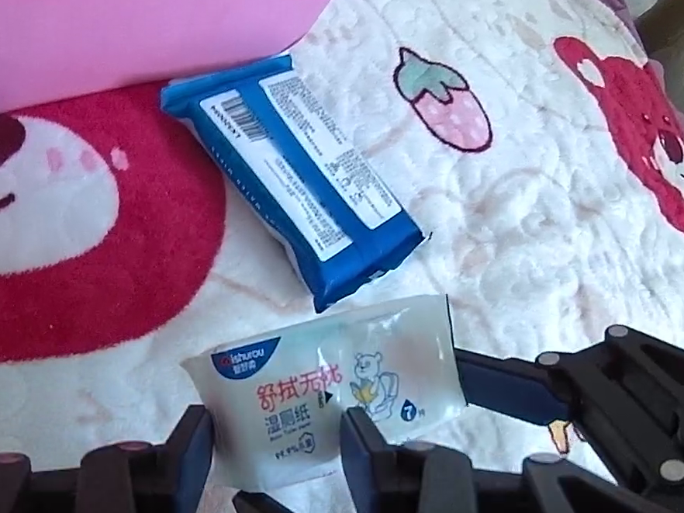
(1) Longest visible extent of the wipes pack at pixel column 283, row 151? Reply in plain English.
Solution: The longest measurement of the wipes pack at pixel column 283, row 151 is around 12.2 centimeters.
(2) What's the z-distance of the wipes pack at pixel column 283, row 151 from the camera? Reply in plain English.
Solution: The wipes pack at pixel column 283, row 151 is at a depth of 25.7 centimeters.
